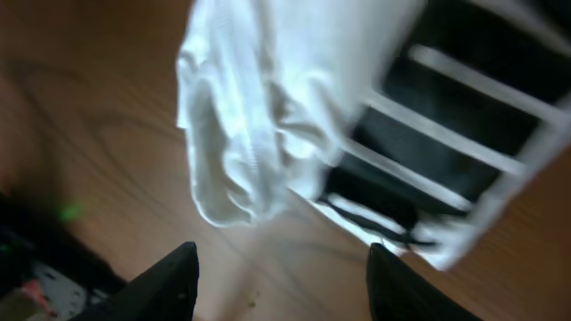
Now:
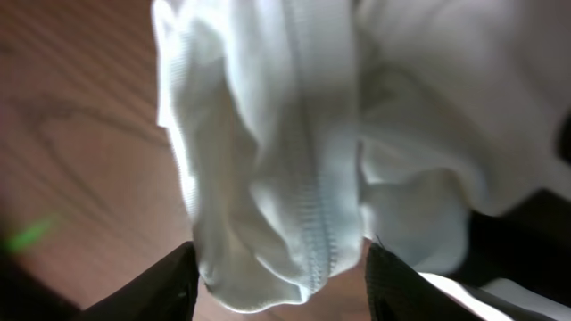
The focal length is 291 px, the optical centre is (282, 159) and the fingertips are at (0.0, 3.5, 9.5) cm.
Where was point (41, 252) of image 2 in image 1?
[85, 220]
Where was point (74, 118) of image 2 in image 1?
[124, 125]
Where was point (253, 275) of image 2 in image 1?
[226, 206]
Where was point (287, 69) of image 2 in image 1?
[239, 104]
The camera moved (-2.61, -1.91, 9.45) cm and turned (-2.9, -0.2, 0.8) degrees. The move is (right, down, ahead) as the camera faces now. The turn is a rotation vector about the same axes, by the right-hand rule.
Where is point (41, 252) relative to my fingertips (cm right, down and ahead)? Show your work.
Same point in image 1: (85, 220)
Lens distortion: small
Corrected for the turn = (85, 220) rotated by (2.9, 0.2, -0.8) degrees = (89, 207)
Disparity in x = 89 - 41 = 48 px
Pixels from centre = 89 - 282 = -193 px
Depth = (focal length * move right - pixels from centre * move ahead) / disparity = (291 * (-2.61) - (-193) * 9.45) / 48 = (-759.51 - (-1823.85)) / 48 = 1064.34 / 48 = 22.2 cm
Right of the camera ≈ -18.7 cm
Down from the camera ≈ 7.2 cm
From the fingertips = (right, down, depth) - fingertips = (-18.7, 7.2, 22.2) - (0.0, 3.5, 9.5) = (-18.7, 3.7, 12.7) cm
Between the fingers? no
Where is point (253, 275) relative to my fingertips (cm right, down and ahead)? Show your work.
Same point in image 1: (226, 206)
Lens distortion: small
Corrected for the turn = (226, 206) rotated by (2.9, 0.2, -0.8) degrees = (228, 192)
Disparity in y = 192 - 275 = -83 px
Pixels from centre = 192 - 159 = 33 px
Depth = (focal length * move down - pixels from centre * move ahead) / disparity = (291 * (-1.91) - 33 * 9.45) / (-83) = (-555.81 - 311.85) / (-83) = -867.66 / (-83) = 10.5 cm
Right of the camera = (x - centre x) * depth / focal length = (253 - 282) * 10.5 / 291 = -1.0 cm
Down from the camera = (y - centre y) * depth / focal length = (275 - 159) * 10.5 / 291 = 4.2 cm
From the fingertips = (right, down, depth) - fingertips = (-1.0, 4.2, 10.5) - (0.0, 3.5, 9.5) = (-1.0, 0.7, 1.0) cm
Between the fingers? maybe
